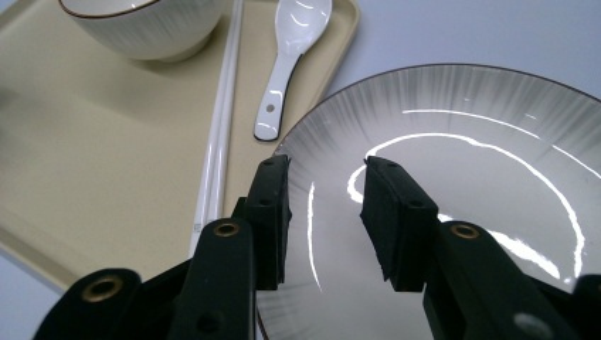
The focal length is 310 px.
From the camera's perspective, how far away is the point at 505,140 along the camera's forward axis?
0.20 meters

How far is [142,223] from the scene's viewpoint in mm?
219

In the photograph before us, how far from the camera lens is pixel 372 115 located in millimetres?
209

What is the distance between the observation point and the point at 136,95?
0.897 ft

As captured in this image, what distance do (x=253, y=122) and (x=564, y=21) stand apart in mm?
240

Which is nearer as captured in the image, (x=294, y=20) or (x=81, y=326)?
(x=81, y=326)

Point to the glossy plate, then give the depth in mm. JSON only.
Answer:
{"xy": [495, 128], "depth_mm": 198}

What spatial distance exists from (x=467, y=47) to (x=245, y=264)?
0.24 metres

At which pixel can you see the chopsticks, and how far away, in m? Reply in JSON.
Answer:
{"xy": [220, 133], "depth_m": 0.238}

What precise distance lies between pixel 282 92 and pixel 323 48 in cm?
6.0

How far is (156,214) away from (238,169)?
2.62 inches

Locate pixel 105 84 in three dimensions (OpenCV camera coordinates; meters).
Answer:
(-0.182, -0.080, 0.286)

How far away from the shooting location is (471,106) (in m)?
0.20

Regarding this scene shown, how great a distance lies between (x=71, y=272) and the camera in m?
0.21

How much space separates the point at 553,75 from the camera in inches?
8.17

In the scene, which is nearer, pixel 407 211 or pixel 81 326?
pixel 81 326

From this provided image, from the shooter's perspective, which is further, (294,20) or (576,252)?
(294,20)

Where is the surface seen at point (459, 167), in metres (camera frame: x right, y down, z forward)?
(0.103, -0.001, 0.198)

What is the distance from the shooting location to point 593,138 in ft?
0.57
